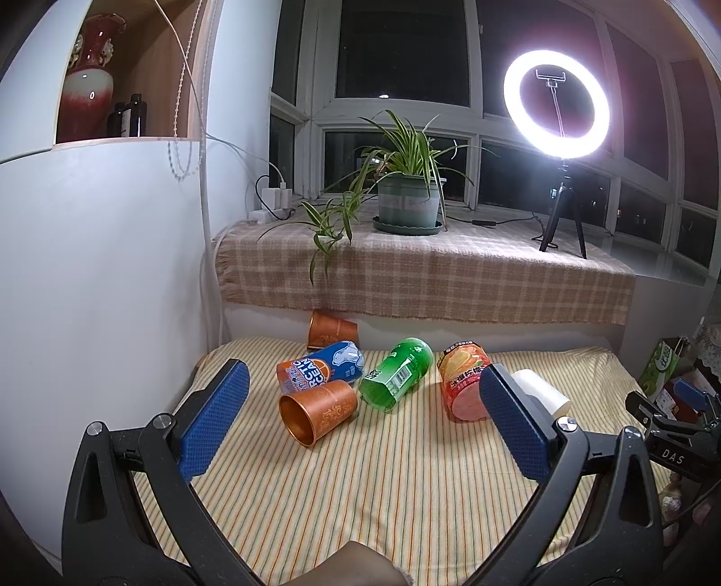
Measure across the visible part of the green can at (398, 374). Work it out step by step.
True size ~ 5.5 cm
Edges: (383, 360), (411, 387)
Size in the image = sqrt((411 - 383)**2 + (387 - 360)**2) = 39 px
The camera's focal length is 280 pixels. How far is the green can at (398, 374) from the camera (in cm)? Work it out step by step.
Distance from the camera = focal length * true size / size in the image = 280 * 5.5 / 39 = 39.5 cm
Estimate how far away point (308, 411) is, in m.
0.29
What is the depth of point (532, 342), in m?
0.50
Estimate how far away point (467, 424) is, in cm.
33.9
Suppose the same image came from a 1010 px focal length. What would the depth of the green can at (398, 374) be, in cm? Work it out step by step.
Distance from the camera = focal length * true size / size in the image = 1010 * 5.5 / 39 = 142.4 cm
